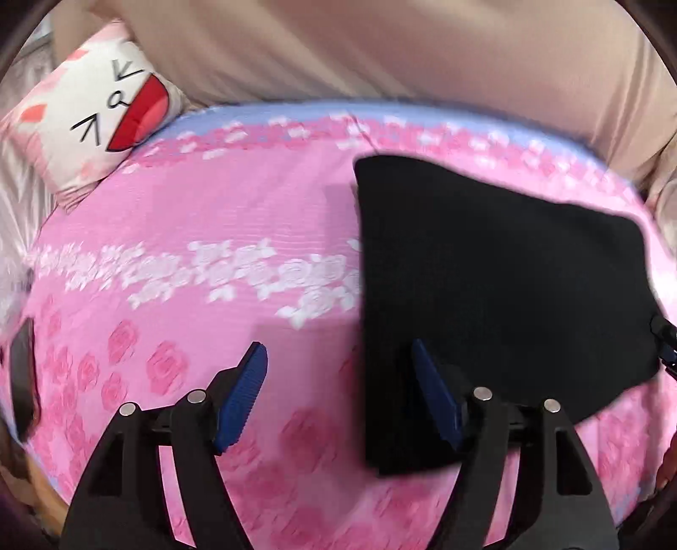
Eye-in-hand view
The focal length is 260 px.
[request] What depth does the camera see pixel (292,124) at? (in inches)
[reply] 14.2 inches
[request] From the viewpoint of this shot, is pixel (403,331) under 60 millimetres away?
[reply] No
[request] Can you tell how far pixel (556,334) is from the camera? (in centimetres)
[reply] 12.1 centimetres
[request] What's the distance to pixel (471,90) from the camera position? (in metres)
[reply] 0.323 metres
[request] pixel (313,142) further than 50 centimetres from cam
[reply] No
